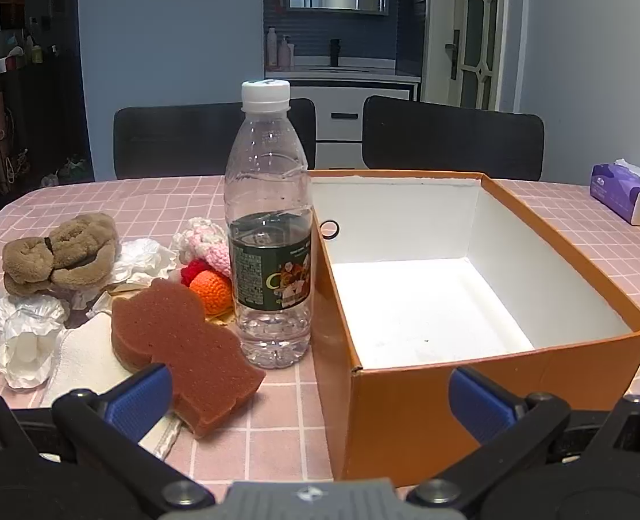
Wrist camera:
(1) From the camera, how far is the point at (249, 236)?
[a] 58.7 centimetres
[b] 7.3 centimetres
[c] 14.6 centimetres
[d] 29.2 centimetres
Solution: d
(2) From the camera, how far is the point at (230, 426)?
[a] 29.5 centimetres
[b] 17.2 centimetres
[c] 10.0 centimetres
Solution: a
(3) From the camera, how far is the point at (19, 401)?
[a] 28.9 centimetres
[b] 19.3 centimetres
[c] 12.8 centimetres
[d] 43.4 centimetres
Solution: a
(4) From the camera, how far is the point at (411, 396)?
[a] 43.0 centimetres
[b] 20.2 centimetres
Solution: b
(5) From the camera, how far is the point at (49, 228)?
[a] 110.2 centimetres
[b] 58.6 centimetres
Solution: b
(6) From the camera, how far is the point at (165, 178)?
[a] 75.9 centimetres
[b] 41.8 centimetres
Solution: a
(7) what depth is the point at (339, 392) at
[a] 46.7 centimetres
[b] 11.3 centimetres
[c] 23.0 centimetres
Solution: c
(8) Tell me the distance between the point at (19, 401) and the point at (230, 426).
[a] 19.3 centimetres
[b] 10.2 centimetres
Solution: a
